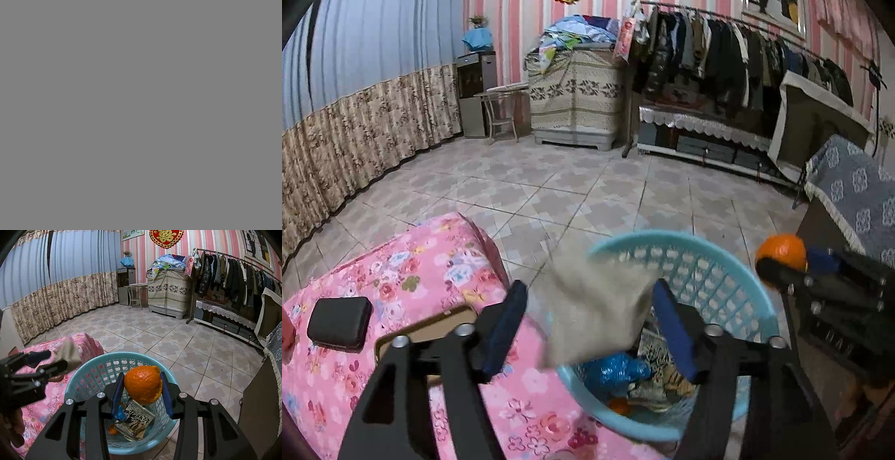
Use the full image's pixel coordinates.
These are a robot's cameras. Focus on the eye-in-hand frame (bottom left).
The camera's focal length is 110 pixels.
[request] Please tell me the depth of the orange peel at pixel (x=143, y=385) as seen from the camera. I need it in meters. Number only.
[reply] 0.094
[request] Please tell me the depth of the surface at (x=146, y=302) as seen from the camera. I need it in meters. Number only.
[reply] 2.474
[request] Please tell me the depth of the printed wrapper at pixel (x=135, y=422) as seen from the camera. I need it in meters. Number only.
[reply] 0.268
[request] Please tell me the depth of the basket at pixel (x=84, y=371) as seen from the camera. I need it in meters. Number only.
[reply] 0.247
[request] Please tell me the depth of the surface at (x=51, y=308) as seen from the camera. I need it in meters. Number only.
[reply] 1.601
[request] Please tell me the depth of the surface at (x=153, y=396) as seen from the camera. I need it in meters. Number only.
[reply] 0.096
